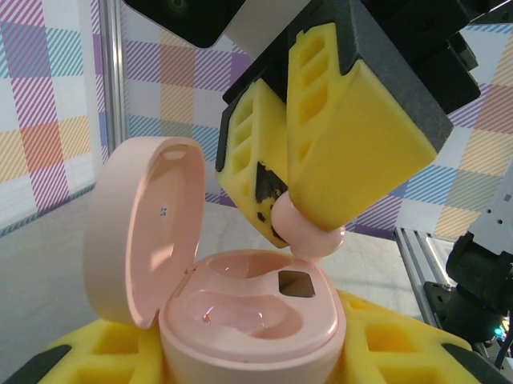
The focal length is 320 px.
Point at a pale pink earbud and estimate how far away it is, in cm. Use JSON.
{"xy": [313, 244], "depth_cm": 8.3}
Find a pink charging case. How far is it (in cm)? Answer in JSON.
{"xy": [248, 316], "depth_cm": 6.5}
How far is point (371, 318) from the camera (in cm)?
6.9
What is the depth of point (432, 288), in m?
0.529
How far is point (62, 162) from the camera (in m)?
0.688
